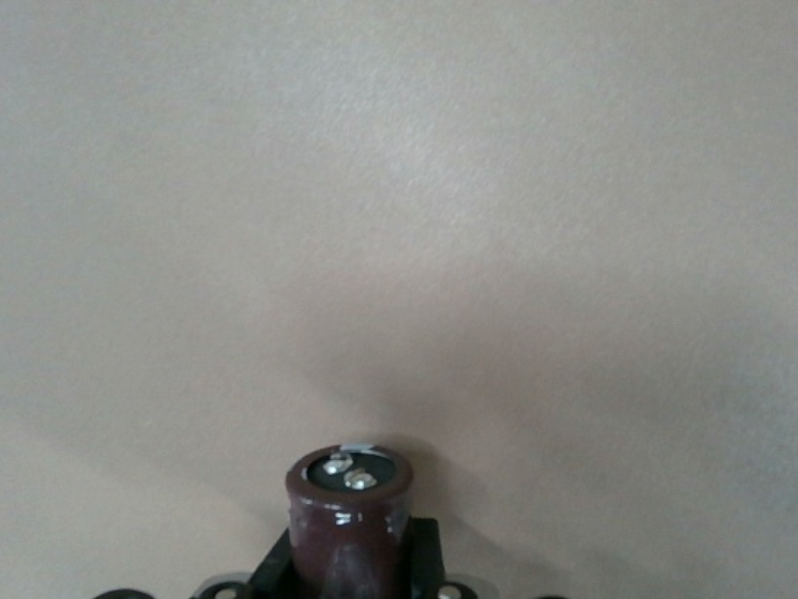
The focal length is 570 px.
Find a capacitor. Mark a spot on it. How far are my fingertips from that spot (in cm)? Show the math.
Where the fingertips would meet: pixel (359, 571), depth ≈ 16.4 cm
Capacitor: pixel (350, 490), depth ≈ 13.0 cm
Forward = object depth − fingertip depth = 13.0 − 16.4 = -3.4 cm
Right of the fingertips ≈ 0.0 cm
Down from the fingertips ≈ -3.2 cm
Distance = √(forward² + right² + down²) = √((-3.4)² + 0.0² + (-3.2)²) = 4.7 cm
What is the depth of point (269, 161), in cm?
16.0
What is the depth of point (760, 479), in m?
0.147
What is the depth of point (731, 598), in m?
0.153
